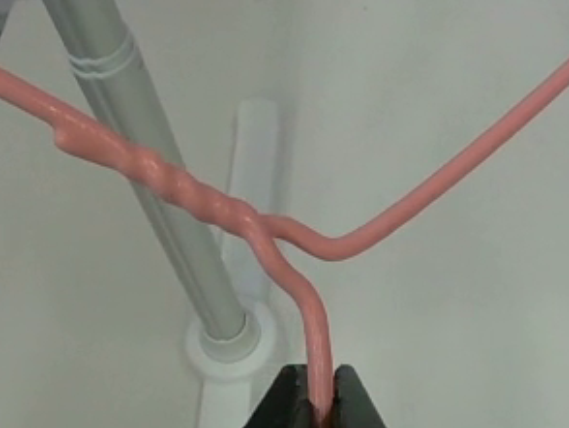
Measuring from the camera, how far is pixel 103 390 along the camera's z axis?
468mm

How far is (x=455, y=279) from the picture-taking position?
467 mm

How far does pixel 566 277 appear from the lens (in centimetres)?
45.4

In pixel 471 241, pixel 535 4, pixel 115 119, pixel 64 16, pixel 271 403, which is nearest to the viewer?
pixel 271 403

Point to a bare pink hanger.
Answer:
(316, 328)

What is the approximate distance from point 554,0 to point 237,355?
367 mm

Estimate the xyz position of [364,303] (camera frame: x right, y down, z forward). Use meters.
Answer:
(0.050, 0.056, 0.470)

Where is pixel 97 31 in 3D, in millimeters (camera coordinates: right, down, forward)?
(-57, -55, 241)

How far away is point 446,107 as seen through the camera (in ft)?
1.786

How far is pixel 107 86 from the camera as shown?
0.837ft

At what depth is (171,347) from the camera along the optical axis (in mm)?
476

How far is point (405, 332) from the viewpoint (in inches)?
17.85

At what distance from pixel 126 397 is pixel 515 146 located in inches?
12.01

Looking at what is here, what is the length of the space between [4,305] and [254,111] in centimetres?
21.9

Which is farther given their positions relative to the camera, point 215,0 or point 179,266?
point 215,0

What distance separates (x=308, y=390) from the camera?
0.127 m

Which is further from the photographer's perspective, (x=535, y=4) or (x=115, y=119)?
(x=535, y=4)

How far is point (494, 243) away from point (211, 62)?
27.0 centimetres
